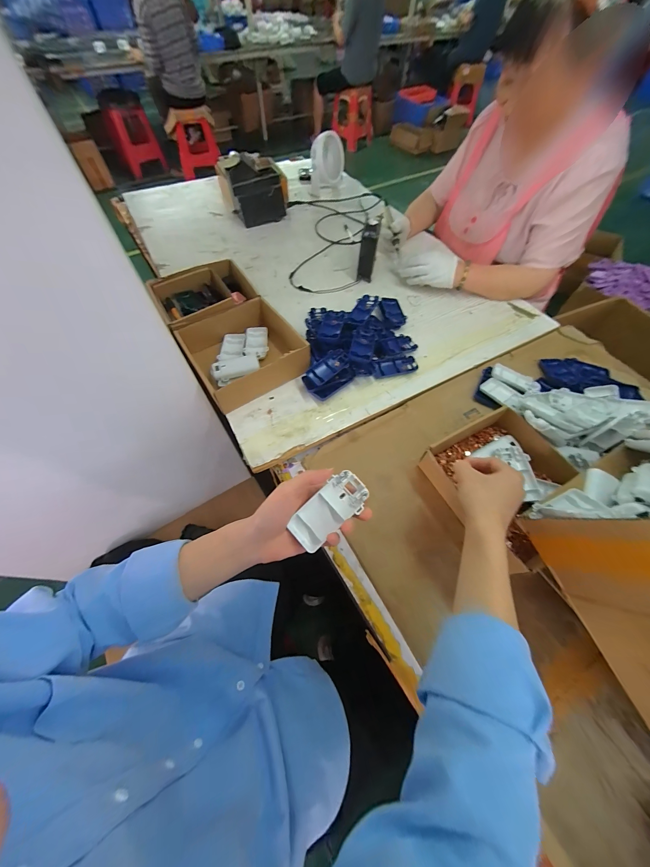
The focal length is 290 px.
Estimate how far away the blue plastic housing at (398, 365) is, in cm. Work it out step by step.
Edge pixels: (372, 373), (417, 365)
Physical size: about 9.9 cm
Apparent size = sqrt((417 - 372)^2 + (373 - 365)^2) = 46 px
Distance = focal length * physical size / apparent size = 290 * 9.9 / 46 = 62.4 cm
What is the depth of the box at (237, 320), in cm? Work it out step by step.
Edge pixels: (197, 377), (292, 327)
Physical size: about 22.7 cm
Apparent size = sqrt((292 - 197)^2 + (377 - 327)^2) = 107 px
Distance = focal length * physical size / apparent size = 290 * 22.7 / 107 = 61.5 cm
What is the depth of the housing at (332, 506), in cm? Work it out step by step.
Edge pixels: (360, 479), (297, 542)
Physical size: about 10.2 cm
Apparent size = sqrt((360 - 297)^2 + (542 - 479)^2) = 89 px
Distance = focal length * physical size / apparent size = 290 * 10.2 / 89 = 33.2 cm
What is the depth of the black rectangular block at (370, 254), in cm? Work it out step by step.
Edge pixels: (375, 218), (364, 281)
Physical size: about 16.9 cm
Apparent size = sqrt((375 - 364)^2 + (281 - 218)^2) = 64 px
Distance = focal length * physical size / apparent size = 290 * 16.9 / 64 = 76.6 cm
